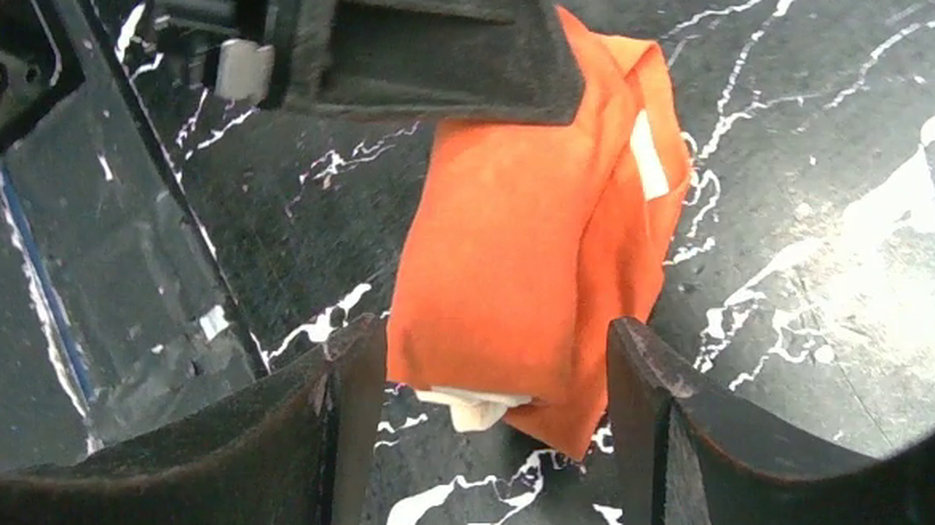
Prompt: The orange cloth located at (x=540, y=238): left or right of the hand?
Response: right

